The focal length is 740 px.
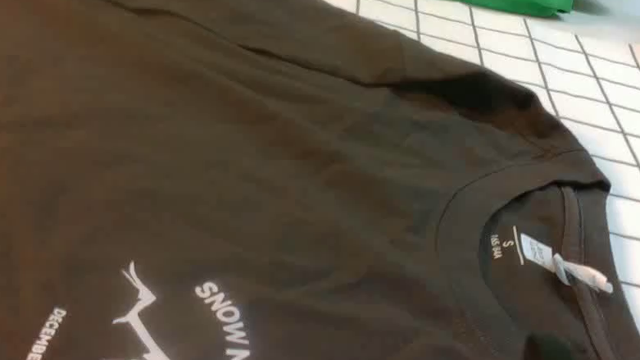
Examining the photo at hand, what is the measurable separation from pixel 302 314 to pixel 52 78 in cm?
19.8

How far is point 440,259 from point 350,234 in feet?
0.143

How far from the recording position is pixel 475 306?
12.72 inches

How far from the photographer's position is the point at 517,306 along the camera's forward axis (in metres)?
0.330

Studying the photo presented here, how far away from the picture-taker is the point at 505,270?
348 mm

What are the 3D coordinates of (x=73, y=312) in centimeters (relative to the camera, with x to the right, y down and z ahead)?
(-9.0, 4.9, 28.1)

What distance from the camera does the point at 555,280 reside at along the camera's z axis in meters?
0.348

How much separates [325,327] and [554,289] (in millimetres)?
120

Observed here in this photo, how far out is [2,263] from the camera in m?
0.294

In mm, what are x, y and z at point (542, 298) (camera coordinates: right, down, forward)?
(103, 55, 337)

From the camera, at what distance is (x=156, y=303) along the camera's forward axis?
0.290 metres

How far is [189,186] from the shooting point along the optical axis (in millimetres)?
350

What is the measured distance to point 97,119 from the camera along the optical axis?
0.379m

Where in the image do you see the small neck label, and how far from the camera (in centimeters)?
(535,249), 36.4 centimeters

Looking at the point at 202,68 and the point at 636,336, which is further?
the point at 202,68

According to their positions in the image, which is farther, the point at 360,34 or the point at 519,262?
the point at 360,34

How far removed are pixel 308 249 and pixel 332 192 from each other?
0.047 metres
